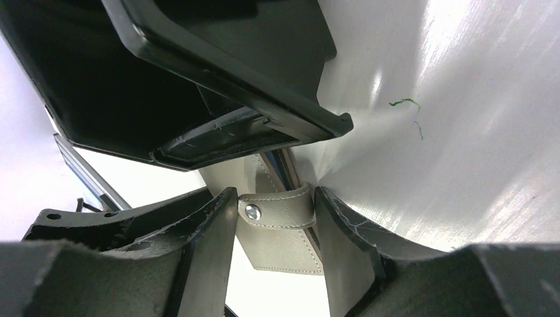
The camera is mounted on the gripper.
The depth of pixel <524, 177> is 4 inches.
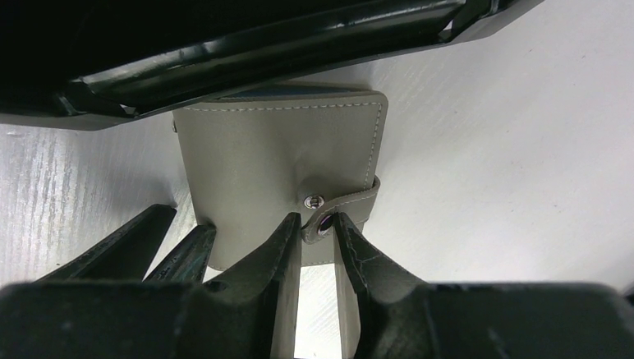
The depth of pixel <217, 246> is 7 inches.
